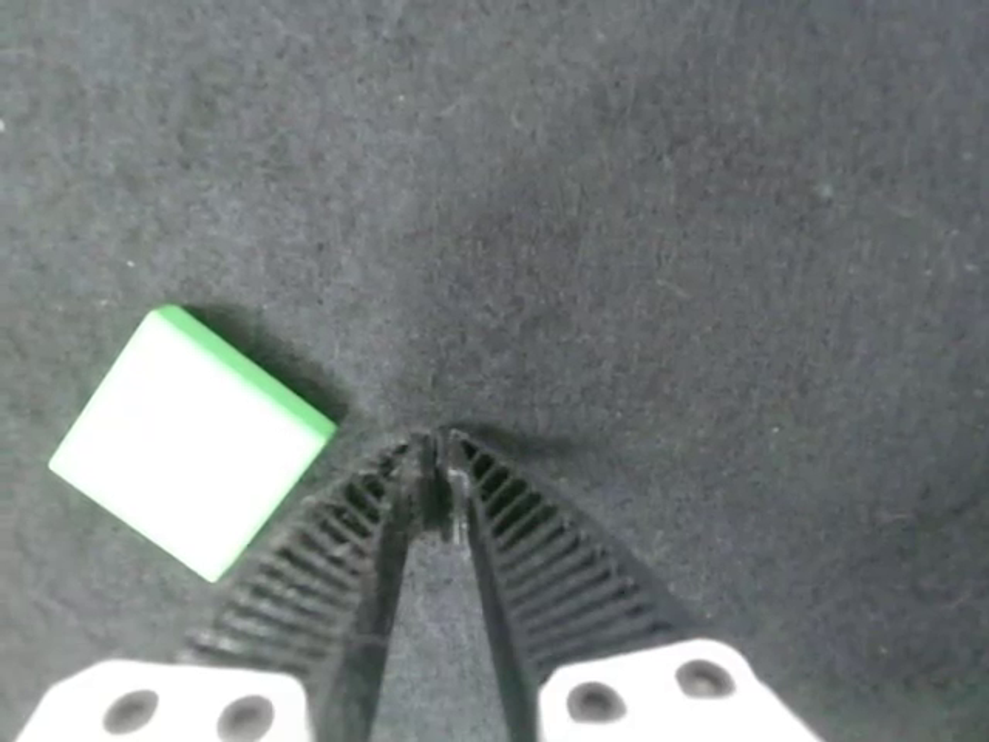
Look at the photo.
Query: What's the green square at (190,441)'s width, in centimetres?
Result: Close to 3.5cm.
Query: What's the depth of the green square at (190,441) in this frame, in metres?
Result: 0.117m or so.
